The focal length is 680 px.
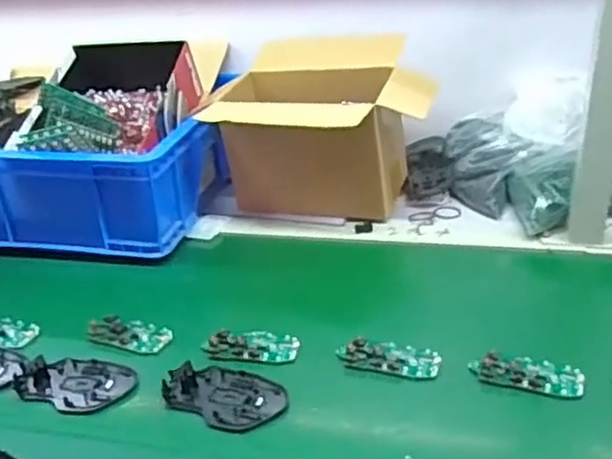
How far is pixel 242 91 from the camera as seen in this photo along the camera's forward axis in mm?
1011

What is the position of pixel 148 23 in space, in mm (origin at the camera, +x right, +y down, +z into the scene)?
(-275, -360, 1182)

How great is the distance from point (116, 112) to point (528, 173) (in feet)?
1.806

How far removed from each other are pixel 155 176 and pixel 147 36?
479 millimetres

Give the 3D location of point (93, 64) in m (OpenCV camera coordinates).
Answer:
(-0.316, -0.244, 1.001)

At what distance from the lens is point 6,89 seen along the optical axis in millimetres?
1060

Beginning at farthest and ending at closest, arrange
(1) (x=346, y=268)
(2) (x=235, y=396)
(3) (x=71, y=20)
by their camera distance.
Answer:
(3) (x=71, y=20), (1) (x=346, y=268), (2) (x=235, y=396)

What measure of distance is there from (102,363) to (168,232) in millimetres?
234

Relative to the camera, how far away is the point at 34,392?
635mm

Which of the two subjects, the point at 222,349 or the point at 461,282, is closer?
the point at 222,349

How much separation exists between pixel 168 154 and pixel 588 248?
0.524 meters

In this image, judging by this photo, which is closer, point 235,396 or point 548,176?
point 235,396

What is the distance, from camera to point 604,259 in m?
0.819

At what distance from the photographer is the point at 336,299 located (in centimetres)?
90.4

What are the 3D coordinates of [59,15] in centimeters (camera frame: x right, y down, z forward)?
(-42.2, -36.7, 115.5)

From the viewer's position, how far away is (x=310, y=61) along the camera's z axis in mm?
992

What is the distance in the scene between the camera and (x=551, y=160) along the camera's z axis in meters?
0.874

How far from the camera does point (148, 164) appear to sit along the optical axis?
2.639ft

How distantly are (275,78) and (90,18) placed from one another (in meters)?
0.392

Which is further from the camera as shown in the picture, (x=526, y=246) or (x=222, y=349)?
(x=526, y=246)

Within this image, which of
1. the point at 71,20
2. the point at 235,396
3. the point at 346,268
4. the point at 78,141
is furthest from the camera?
the point at 71,20

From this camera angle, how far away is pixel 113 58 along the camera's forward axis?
1.010 meters

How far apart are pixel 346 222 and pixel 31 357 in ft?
1.420
